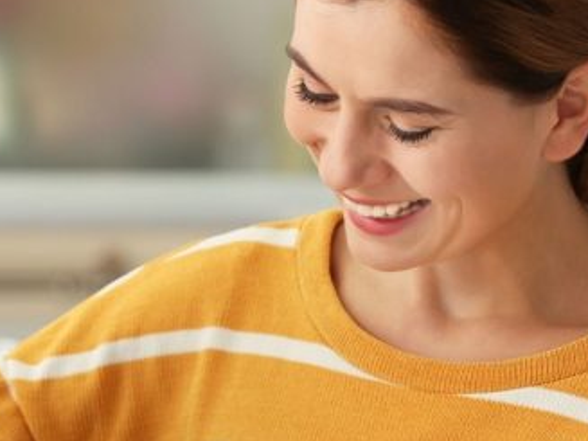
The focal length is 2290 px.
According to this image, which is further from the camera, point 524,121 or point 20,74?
point 20,74

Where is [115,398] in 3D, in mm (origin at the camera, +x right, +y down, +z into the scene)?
(-131, 132, 1686)

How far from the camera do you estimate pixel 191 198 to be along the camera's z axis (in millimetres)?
2960

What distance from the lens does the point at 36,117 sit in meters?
2.97

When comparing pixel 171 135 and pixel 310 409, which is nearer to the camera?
pixel 310 409

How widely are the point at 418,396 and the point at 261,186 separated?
138 cm

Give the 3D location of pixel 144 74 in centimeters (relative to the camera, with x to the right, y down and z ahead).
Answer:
(-19, -19, 295)

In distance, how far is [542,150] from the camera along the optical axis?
5.06ft

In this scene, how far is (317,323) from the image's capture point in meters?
1.65

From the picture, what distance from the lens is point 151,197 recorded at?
2.96m

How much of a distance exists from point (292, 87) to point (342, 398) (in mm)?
245

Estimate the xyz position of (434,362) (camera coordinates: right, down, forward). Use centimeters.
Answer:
(10, 10, 160)

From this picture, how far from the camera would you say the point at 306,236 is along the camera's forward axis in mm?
1718

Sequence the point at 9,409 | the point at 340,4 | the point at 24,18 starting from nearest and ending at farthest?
the point at 340,4 < the point at 9,409 < the point at 24,18

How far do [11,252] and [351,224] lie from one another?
1696 millimetres

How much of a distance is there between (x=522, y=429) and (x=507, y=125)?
228 mm

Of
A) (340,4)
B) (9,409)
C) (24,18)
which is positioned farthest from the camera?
(24,18)

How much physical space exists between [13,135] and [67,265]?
0.86 ft

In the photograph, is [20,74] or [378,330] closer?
[378,330]

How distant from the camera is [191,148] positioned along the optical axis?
2.98 meters

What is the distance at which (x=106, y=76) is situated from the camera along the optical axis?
2.95 meters

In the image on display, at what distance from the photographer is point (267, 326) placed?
167 cm

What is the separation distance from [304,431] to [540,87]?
0.31 meters
